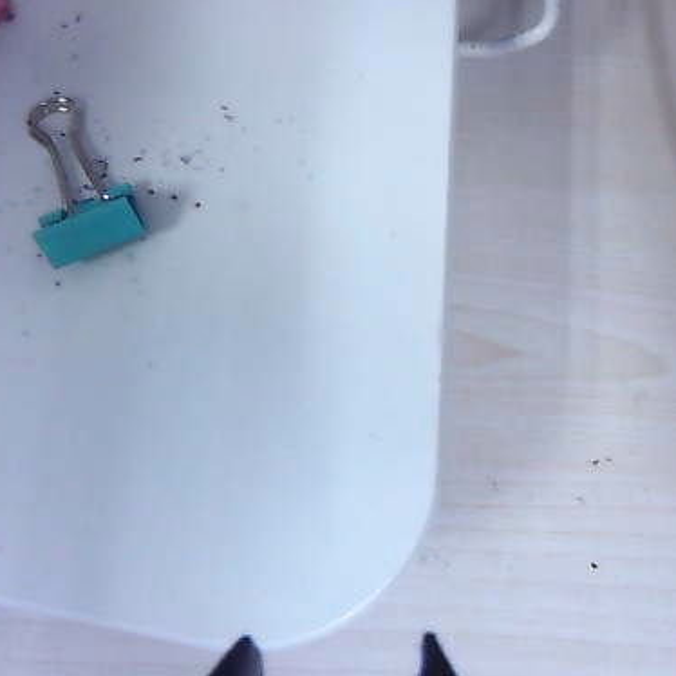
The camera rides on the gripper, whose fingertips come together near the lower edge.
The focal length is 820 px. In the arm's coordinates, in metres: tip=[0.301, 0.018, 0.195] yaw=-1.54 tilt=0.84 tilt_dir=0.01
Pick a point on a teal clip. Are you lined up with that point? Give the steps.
Teal clip: at (96, 225)
Spot straight below the gripper: (378, 605)
Error right in the picture ≈ -0.076 m
Error up in the picture ≈ 0.093 m
Picture right, in the arm's axes = (cos(yaw), sin(yaw)) = (cos(-1.54), sin(-1.54)) = (0.031, -1.000)
Picture up, in the arm's axes = (-sin(yaw), cos(yaw)) = (1.000, 0.031)
Move = error right · picture right + error up · picture up = -0.076 · (0.031, -1.000) + 0.093 · (1.000, 0.031) = (0.091, 0.079) m
Goal = tip + move = (0.301, 0.018) + (0.091, 0.079) = (0.392, 0.097) m
Length of the move = √(0.091² + 0.079²) = 0.121 m
Lined up (within 0.02 m)? 0.121 ≥ 0.02, so no
